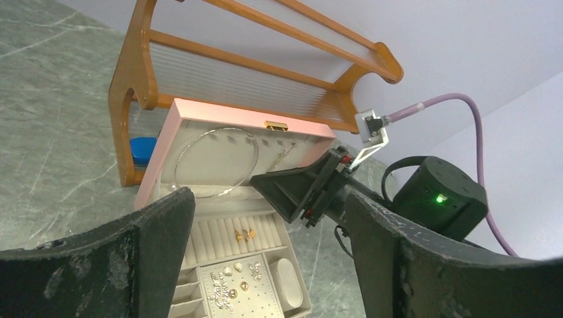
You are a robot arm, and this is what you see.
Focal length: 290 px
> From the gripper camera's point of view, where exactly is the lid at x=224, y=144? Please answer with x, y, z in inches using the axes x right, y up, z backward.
(-2.7, 0.8, -13.5)
